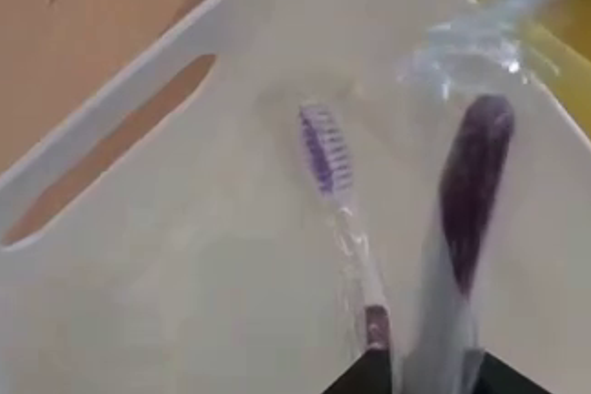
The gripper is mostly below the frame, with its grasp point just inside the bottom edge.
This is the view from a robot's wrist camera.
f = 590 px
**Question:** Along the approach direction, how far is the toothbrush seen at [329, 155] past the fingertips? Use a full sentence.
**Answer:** To be level with the toothbrush seen at [329, 155], the gripper must still advance 82mm.

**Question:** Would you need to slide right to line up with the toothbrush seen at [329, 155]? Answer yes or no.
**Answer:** no

